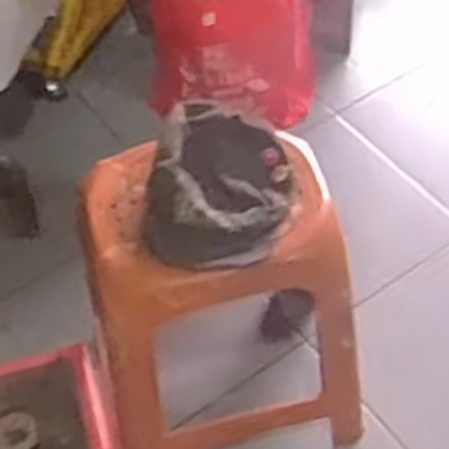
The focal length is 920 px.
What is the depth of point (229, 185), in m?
1.15
